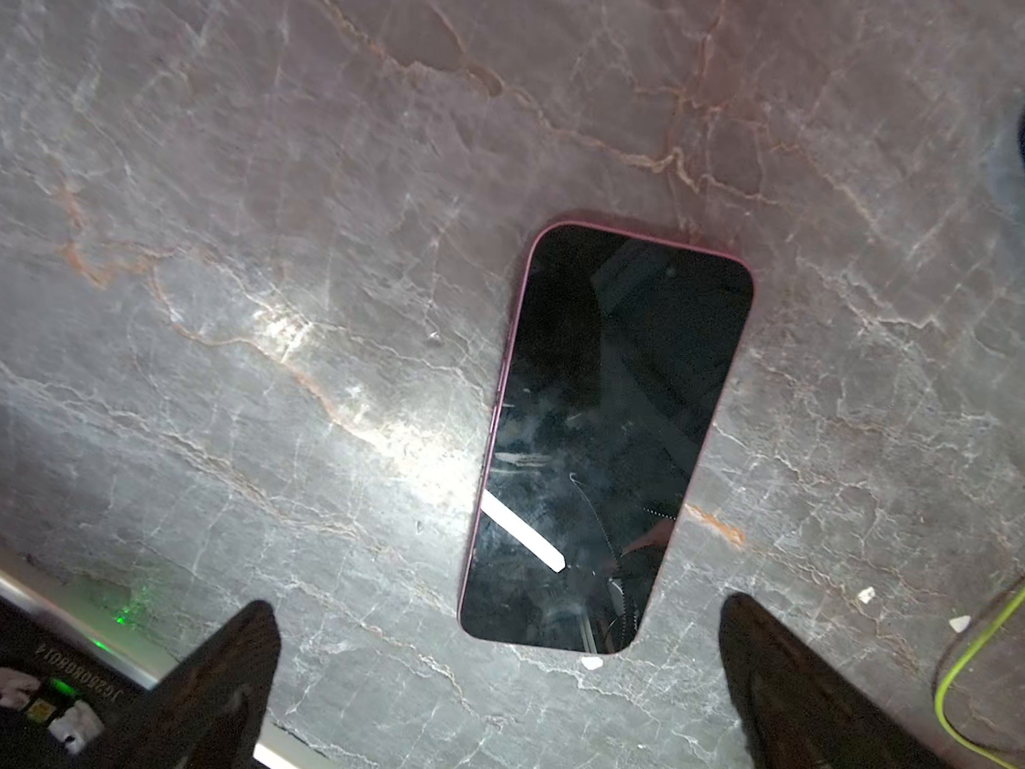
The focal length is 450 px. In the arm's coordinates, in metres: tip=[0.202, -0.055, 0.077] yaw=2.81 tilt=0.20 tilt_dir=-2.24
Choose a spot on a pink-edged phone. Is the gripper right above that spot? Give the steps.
Pink-edged phone: at (631, 306)
Going straight down, the gripper lands at: (489, 473)
Gap right in the image ≈ 0.043 m
Gap up in the image ≈ 0.053 m
Image right, in the arm's axes = (cos(yaw), sin(yaw)) = (cos(2.81), sin(2.81)) = (-0.946, 0.326)
Image up, in the arm's axes = (-sin(yaw), cos(yaw)) = (-0.326, -0.946)
Move = gap right × image right + gap up × image up = 0.043 × (-0.946, 0.326) + 0.053 × (-0.326, -0.946) = (-0.058, -0.036) m
Goal = tip + move = (0.202, -0.055) + (-0.058, -0.036) = (0.144, -0.091) m
Distance to move = √((-0.058)² + (-0.036)²) = 0.068 m
Lined up (within 0.02 m)? 0.068 ≥ 0.02, so no
